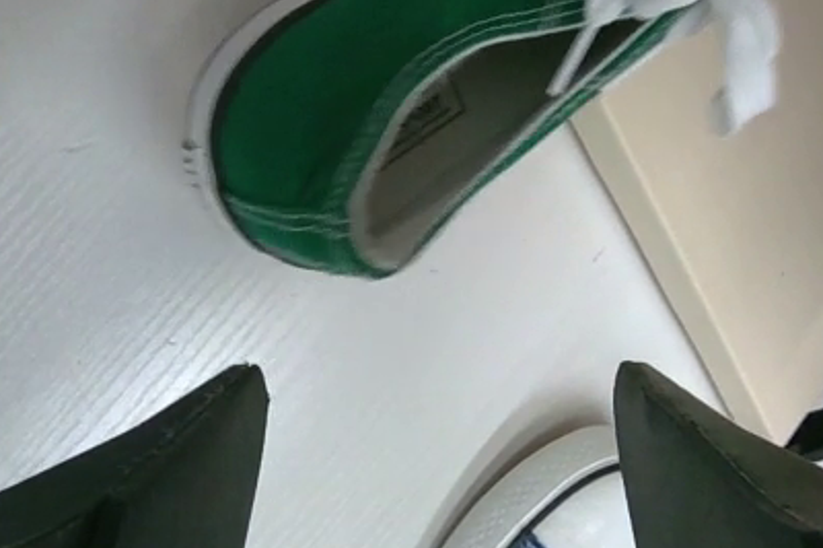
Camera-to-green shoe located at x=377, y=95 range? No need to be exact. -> 0.19 metres
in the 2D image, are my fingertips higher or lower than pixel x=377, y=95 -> lower
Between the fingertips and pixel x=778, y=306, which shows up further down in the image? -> the fingertips
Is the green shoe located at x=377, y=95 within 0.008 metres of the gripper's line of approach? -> no
